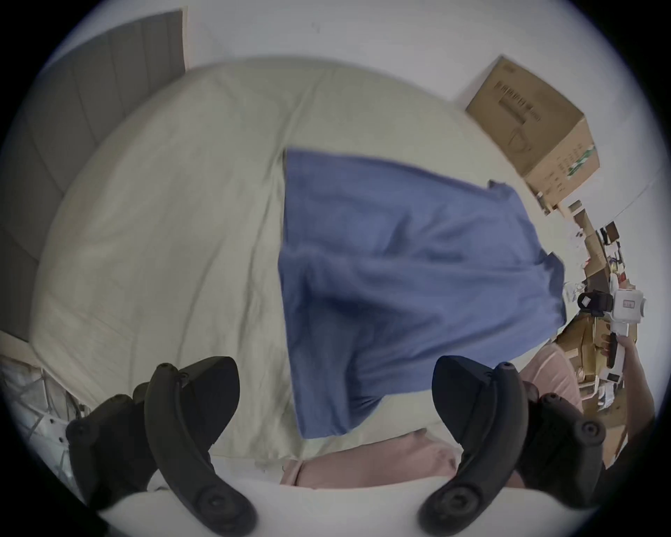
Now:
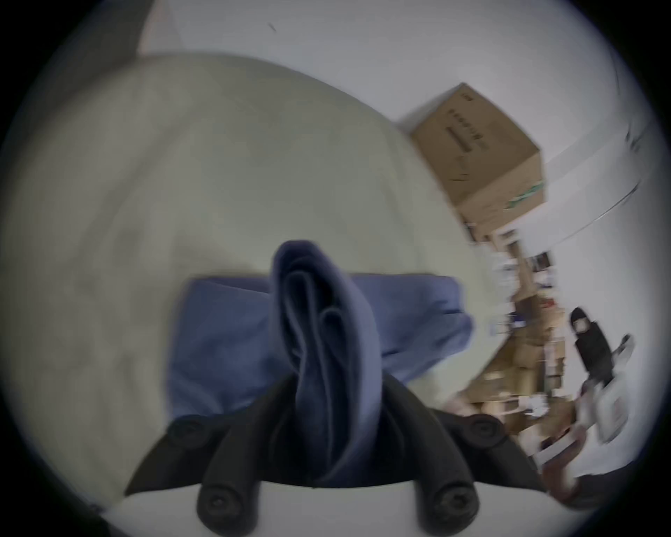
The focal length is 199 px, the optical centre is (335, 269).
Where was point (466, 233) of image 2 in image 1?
[537, 203]
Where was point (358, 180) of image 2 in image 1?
[448, 160]
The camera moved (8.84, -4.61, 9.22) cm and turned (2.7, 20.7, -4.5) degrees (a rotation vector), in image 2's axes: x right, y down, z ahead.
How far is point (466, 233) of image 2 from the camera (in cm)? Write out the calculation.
Match in image 1: (537, 203)
Lens distortion: too large to triangulate
Estimated depth ≈ 77.6 cm
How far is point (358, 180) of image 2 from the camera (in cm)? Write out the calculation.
Match in image 1: (448, 160)
Lens distortion: too large to triangulate
Estimated depth ≈ 36.1 cm
